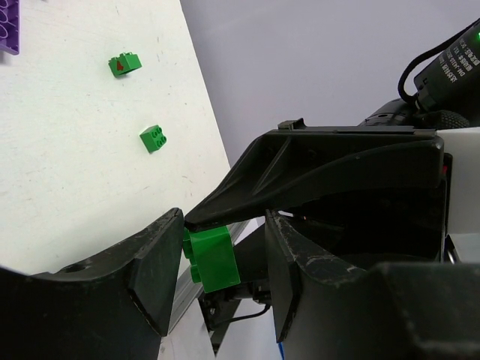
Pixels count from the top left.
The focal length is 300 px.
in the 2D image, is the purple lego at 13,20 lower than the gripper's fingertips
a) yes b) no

b

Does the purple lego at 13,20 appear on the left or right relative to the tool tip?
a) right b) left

b

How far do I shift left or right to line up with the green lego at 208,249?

left by 0.7 centimetres

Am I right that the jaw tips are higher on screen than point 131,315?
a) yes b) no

a

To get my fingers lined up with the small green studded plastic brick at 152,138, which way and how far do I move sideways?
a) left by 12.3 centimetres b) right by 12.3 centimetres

a

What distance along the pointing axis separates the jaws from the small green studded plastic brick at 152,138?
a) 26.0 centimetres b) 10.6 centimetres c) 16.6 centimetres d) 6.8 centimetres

a

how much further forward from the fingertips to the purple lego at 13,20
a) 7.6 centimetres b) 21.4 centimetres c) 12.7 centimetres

b

